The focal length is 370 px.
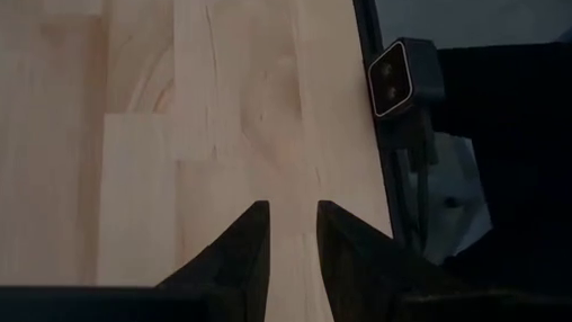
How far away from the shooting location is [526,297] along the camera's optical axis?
3.7cm

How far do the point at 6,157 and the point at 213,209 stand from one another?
13.3cm

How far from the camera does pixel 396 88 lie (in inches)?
9.93

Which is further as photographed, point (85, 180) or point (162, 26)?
point (162, 26)

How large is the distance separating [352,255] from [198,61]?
22.6cm

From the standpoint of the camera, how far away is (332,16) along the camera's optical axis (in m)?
0.31

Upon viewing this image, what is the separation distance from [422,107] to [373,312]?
0.671 feet

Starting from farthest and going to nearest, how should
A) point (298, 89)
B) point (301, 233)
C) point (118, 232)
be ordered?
point (298, 89), point (301, 233), point (118, 232)

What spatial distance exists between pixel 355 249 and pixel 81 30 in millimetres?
263

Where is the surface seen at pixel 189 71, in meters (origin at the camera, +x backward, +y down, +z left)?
(-0.262, -0.065, 0.071)

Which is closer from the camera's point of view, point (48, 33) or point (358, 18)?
point (48, 33)

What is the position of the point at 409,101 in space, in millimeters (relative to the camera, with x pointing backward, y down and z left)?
(-244, -39, -81)

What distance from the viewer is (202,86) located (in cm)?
26.2

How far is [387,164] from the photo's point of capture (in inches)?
10.86

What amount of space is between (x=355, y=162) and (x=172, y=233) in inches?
5.44

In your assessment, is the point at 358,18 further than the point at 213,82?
Yes

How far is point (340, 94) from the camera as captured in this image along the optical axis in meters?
0.29

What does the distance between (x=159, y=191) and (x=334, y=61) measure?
0.554ft

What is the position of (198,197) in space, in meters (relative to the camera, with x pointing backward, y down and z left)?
(-0.239, 0.024, 0.058)

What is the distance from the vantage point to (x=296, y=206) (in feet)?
0.83

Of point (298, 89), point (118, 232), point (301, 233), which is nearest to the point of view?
point (118, 232)

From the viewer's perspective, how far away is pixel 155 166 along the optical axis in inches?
9.35

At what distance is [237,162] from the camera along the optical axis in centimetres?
25.2
